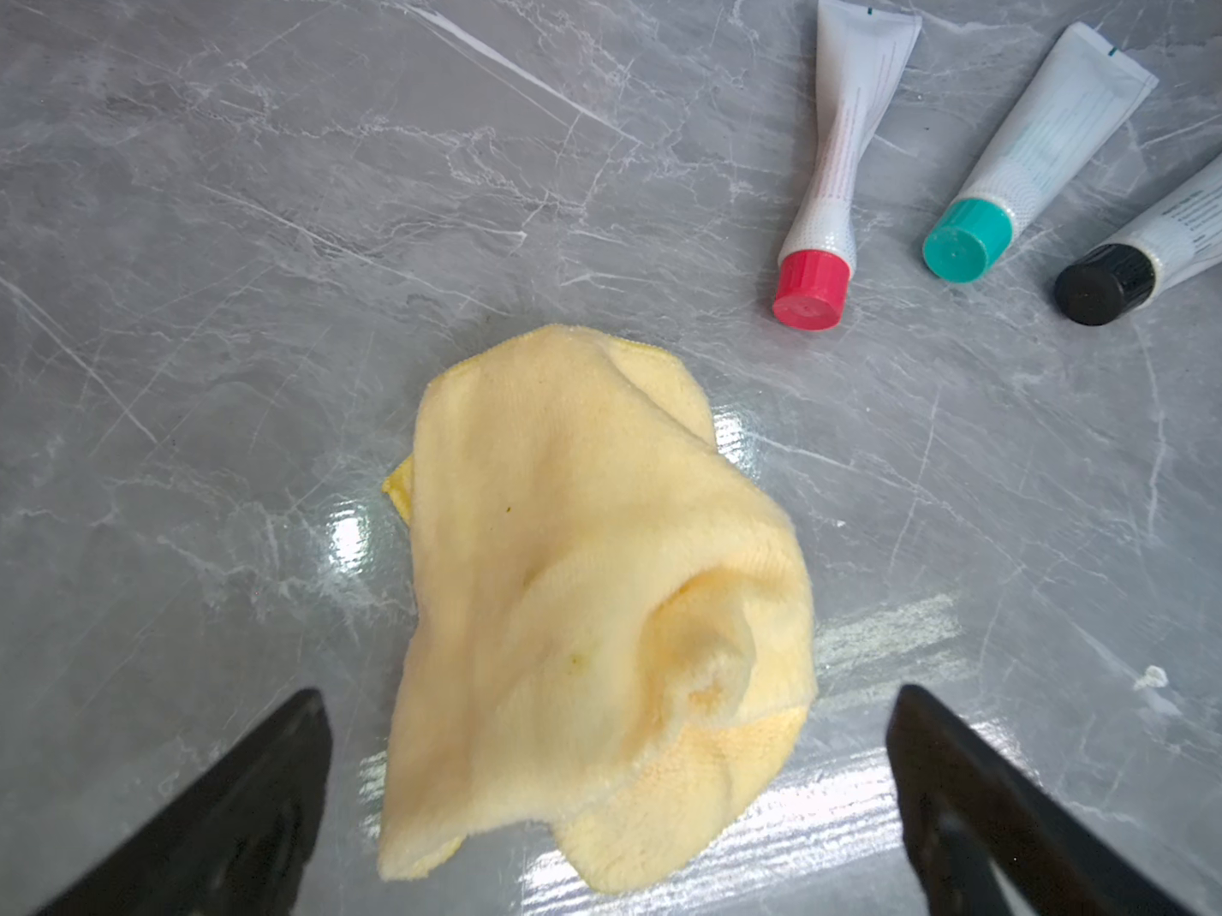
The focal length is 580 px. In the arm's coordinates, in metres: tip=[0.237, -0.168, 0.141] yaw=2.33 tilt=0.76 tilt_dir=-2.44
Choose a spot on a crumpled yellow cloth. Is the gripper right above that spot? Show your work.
Crumpled yellow cloth: pixel (592, 581)
Going straight down, the gripper lands at: (604, 657)
Error right in the image: about -0.004 m
Error up in the image: about 0.020 m
Image right, in the arm's axes = (cos(yaw), sin(yaw)) = (cos(2.33), sin(2.33)) = (-0.688, 0.725)
Image up, in the arm's axes = (-sin(yaw), cos(yaw)) = (-0.725, -0.688)
Move = error right * image right + error up * image up = -0.004 * (-0.688, 0.725) + 0.020 * (-0.725, -0.688) = (-0.012, -0.017) m
Target = tip + move = (0.237, -0.168) + (-0.012, -0.017) = (0.225, -0.185) m
Length of the move = sqrt((-0.012)^2 + (-0.017)^2) = 0.021 m
Lined up (within 0.02 m)? 0.021 >= 0.02, so no
